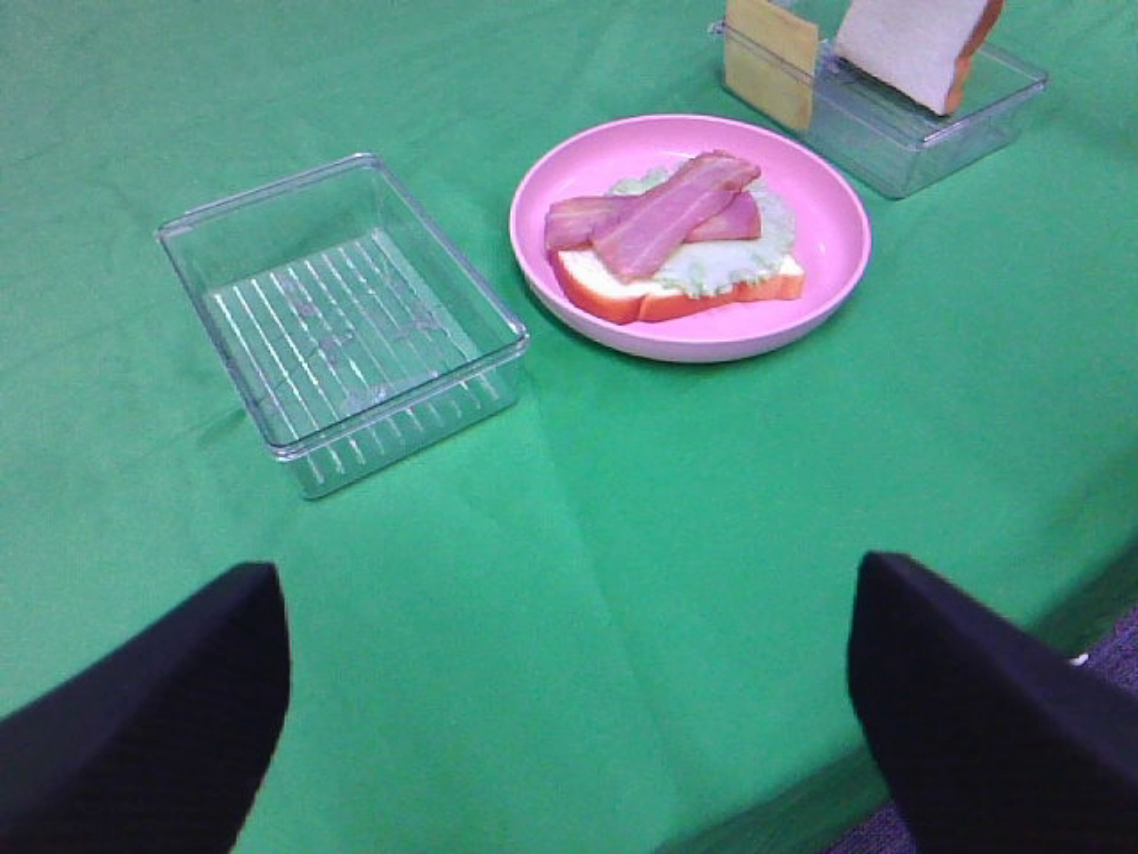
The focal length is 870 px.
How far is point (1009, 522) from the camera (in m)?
0.420
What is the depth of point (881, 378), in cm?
47.9
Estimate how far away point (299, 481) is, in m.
0.420
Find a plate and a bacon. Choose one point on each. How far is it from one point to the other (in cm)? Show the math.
Plate: pixel (610, 152), depth ≈ 58.1 cm
Bacon: pixel (653, 223), depth ≈ 51.3 cm
Difference across the image ≈ 6.3 cm
Depth difference = 58.1 - 51.3 = 6.8 cm
Distance = √(difference across the image² + depth difference²) = √(6.3² + 6.8²) = 9.3 cm
